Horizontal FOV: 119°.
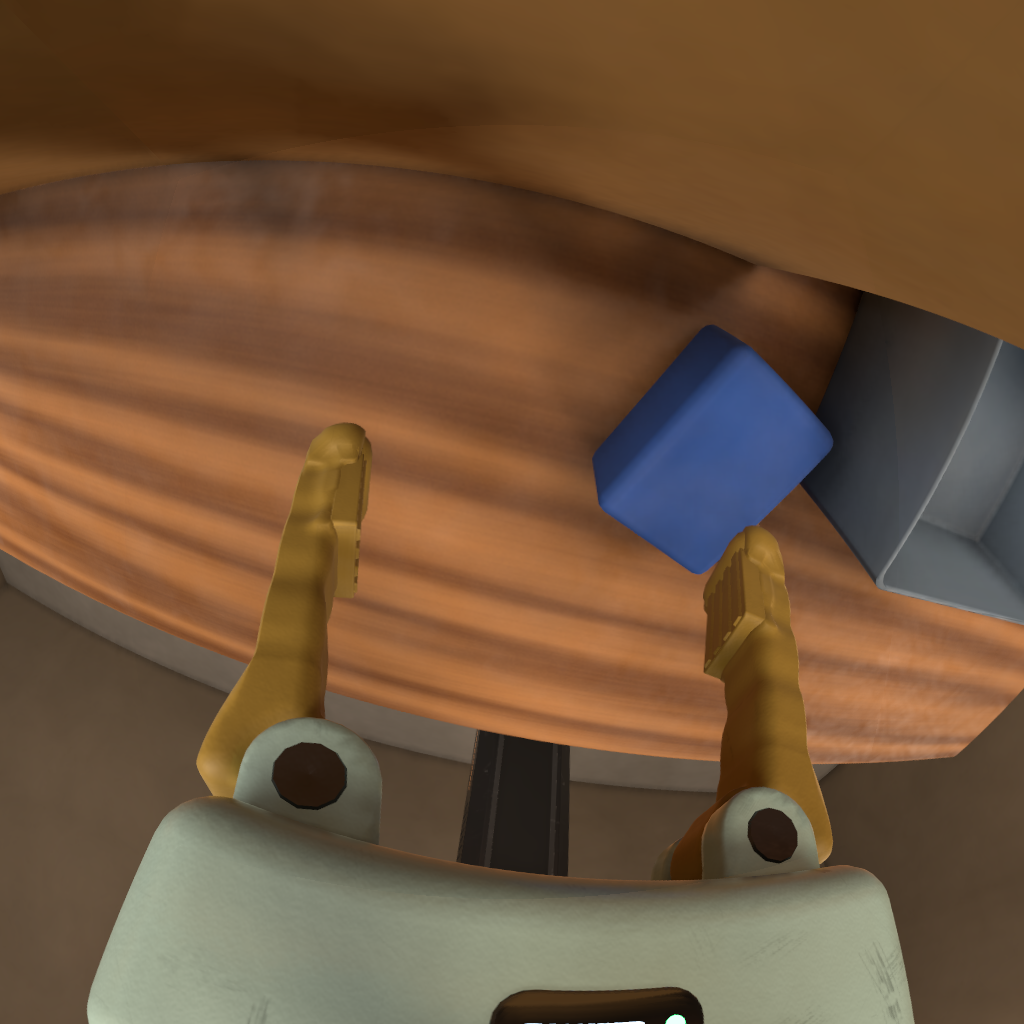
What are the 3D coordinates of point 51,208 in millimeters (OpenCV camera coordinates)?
(-243, -160, 141)

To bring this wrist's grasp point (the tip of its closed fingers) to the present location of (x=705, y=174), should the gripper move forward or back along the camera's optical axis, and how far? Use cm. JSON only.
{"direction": "back", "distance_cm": 8.3}

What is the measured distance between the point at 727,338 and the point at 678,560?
0.08 m

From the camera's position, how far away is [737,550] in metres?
0.12

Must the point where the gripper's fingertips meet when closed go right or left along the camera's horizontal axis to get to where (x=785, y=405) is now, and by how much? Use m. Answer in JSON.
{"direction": "right", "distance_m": 0.077}

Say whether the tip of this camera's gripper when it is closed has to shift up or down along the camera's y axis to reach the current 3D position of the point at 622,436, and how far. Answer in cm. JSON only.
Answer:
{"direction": "up", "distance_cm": 2.9}

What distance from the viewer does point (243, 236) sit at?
0.520 feet

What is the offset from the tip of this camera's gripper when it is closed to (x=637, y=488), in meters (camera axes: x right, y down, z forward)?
(0.031, -0.009, 0.024)

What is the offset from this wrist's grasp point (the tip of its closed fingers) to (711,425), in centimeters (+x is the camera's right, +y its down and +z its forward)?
(5.2, -2.9, 1.0)

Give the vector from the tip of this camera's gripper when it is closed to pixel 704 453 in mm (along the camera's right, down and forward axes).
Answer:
(51, -20, 16)

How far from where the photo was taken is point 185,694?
1520 mm

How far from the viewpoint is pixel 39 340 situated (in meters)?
0.18

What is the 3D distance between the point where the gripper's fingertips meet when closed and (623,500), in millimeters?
38

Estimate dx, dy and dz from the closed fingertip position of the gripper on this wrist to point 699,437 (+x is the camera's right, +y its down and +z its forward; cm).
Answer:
(4.9, -2.5, 1.3)

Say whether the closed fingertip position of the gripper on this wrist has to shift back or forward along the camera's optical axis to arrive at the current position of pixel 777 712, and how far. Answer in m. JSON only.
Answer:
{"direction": "back", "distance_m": 0.058}

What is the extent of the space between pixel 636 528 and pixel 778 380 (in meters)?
0.07

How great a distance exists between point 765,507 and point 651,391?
0.197 feet

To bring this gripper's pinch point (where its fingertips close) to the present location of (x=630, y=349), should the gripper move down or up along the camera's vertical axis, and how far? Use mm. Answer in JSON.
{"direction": "up", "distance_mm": 63}

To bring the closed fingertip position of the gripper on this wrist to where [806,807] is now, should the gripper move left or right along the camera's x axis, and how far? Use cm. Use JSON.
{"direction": "right", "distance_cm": 3.7}

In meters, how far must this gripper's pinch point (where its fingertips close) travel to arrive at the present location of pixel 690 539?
0.06
